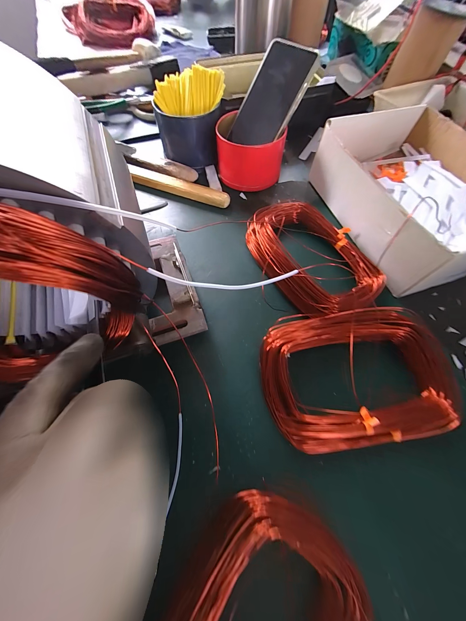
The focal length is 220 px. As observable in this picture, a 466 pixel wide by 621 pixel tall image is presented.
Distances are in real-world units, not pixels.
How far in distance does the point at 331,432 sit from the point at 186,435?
5.13 inches

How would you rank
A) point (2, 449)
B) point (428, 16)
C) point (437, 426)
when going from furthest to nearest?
1. point (428, 16)
2. point (437, 426)
3. point (2, 449)

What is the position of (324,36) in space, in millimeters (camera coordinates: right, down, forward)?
(251, -741, 582)

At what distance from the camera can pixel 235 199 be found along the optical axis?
1.145ft

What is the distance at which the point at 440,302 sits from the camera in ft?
0.873

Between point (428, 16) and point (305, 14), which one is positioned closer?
point (428, 16)

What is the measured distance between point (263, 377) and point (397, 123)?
1.365ft

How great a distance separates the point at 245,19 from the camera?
0.495 metres

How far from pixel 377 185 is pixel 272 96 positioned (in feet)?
0.672

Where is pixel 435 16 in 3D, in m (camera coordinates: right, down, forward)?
(0.340, -0.490, 0.355)

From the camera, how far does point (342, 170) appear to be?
11.66 inches

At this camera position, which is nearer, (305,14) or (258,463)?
(258,463)

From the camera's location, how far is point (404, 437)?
0.189 meters

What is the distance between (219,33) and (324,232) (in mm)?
708

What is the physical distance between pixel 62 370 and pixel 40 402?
0.018m

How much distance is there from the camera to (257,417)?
210mm

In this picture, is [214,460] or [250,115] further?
[250,115]

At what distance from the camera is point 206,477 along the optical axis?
0.188m

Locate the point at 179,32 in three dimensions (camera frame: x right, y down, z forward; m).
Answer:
(-0.157, -0.824, 0.646)

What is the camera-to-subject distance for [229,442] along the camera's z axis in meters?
0.200

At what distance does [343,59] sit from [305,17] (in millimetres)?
176

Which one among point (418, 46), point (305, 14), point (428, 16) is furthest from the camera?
point (305, 14)

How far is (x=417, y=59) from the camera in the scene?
1.355 ft
